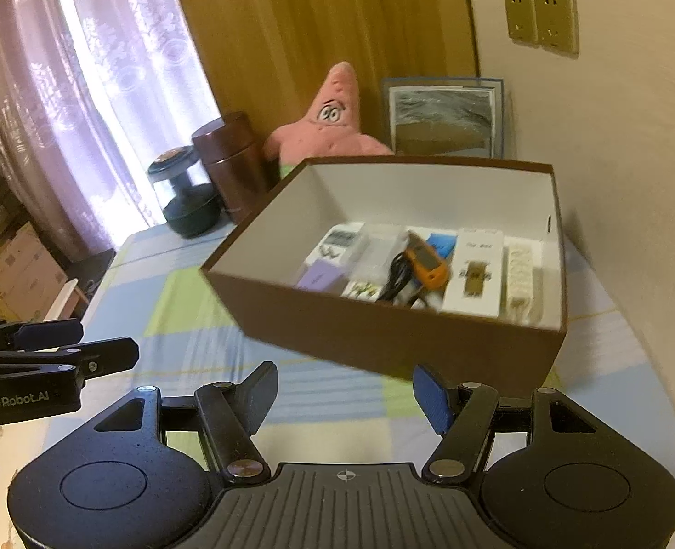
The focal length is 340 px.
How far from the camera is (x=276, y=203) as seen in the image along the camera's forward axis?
0.44m

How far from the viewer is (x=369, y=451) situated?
0.28m

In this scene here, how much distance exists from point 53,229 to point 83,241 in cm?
25.0

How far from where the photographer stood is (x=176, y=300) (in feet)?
1.67

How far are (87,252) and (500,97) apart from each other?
2.23 meters

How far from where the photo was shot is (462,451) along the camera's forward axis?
0.197ft

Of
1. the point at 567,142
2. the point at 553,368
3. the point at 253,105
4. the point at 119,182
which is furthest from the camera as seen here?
the point at 119,182

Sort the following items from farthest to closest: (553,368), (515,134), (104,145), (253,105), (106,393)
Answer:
(104,145) → (253,105) → (515,134) → (106,393) → (553,368)

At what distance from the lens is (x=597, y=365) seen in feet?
0.88

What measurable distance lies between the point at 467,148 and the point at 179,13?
4.393 ft

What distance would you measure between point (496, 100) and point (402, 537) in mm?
585

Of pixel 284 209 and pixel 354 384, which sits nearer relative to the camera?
pixel 354 384

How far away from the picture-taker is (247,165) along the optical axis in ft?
1.84

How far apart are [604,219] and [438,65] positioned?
1.362ft

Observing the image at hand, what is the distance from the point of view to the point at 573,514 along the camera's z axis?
0.04 metres

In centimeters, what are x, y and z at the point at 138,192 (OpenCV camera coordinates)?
(-100.9, -42.3, 150.0)

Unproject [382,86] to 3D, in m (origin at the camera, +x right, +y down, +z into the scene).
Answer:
(0.080, -0.339, 0.549)

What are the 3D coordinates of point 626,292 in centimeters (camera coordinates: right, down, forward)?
(32.4, 1.7, 28.4)

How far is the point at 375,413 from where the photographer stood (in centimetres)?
30.7

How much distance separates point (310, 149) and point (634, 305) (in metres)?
0.50

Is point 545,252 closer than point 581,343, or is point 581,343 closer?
point 581,343

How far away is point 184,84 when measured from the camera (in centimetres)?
123.3

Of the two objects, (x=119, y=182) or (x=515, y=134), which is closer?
(x=515, y=134)
